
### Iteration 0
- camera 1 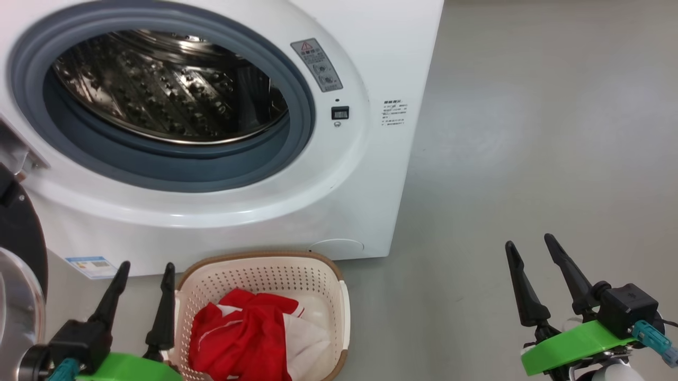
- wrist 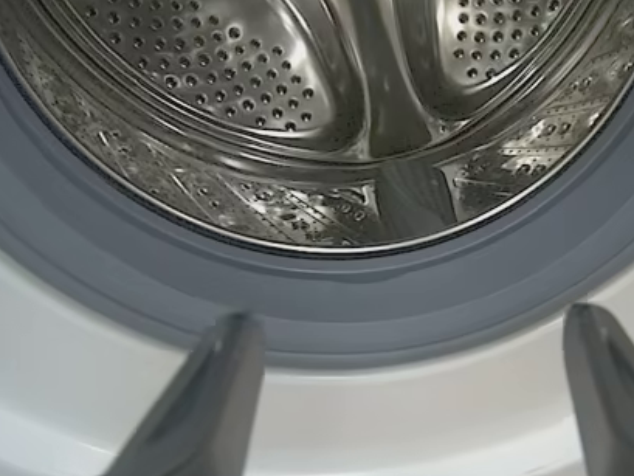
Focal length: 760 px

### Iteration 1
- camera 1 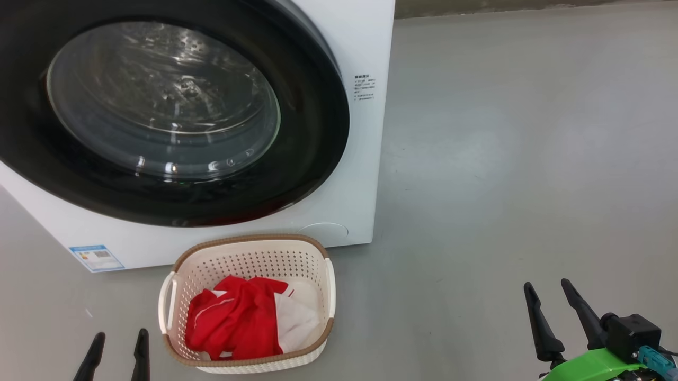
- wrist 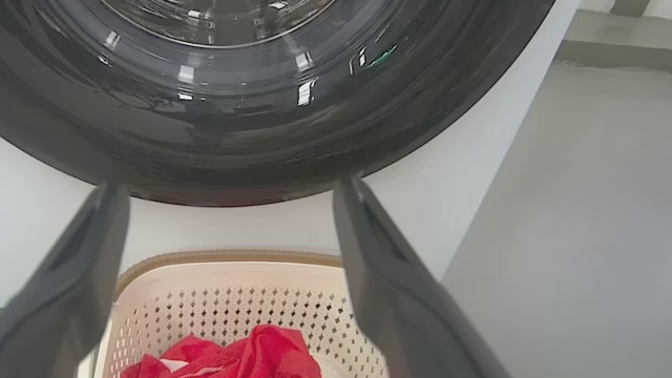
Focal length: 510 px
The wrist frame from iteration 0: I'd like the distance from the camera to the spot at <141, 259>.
34.8 cm

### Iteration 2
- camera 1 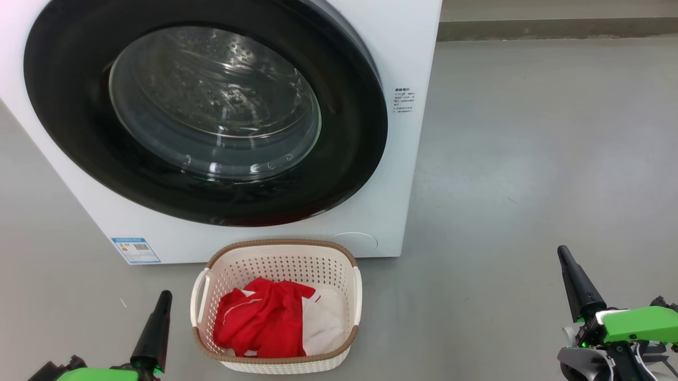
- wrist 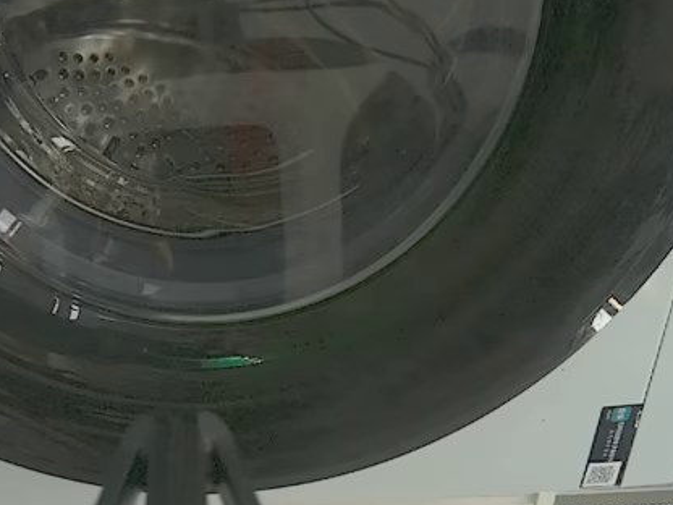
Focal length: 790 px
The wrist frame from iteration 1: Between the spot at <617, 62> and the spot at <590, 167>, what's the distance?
59.2 cm
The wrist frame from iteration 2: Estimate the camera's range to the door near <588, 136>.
38.0 cm
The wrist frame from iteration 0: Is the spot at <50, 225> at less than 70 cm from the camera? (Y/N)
Y
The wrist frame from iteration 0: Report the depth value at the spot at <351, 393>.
37.3 cm
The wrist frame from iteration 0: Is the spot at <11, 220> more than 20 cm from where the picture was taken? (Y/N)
Y
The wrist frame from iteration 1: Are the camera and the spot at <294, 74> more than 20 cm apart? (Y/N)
Y
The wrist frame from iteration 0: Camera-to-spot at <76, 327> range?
35.4 cm
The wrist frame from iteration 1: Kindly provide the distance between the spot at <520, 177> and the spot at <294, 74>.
73.4 cm
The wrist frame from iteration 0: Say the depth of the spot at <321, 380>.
37.1 cm
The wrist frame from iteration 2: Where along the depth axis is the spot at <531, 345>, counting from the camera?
40.1 cm
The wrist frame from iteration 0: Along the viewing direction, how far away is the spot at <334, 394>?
37.4 cm
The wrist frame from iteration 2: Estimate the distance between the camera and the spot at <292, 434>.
42.6 cm
